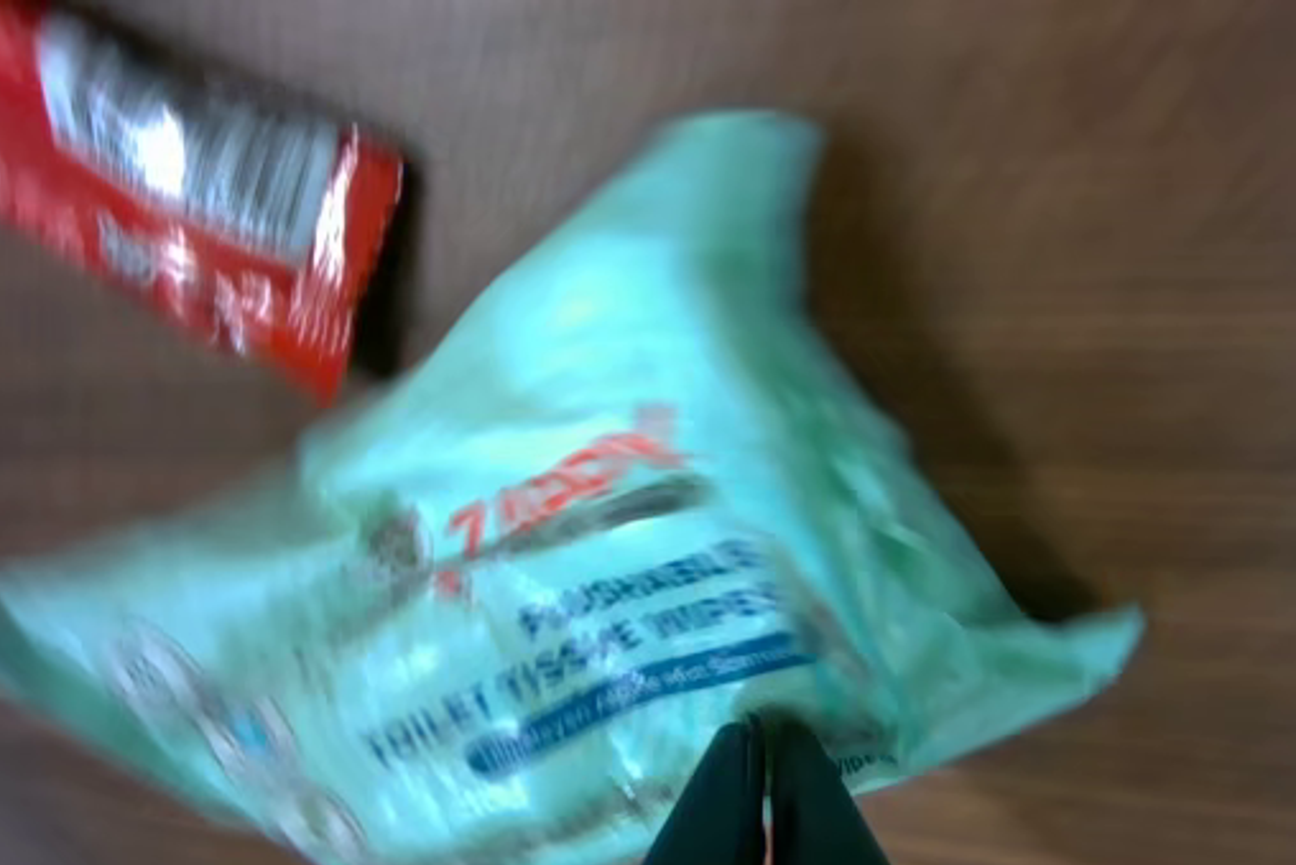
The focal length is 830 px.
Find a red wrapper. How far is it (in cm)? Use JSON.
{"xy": [179, 190], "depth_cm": 9.6}
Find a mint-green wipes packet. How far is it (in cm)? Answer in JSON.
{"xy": [572, 588], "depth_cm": 9.2}
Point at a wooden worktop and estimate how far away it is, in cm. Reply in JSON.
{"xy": [1287, 304], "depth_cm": 8.2}
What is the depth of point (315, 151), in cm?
9.5
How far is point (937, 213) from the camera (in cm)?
8.7
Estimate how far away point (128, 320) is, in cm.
12.1
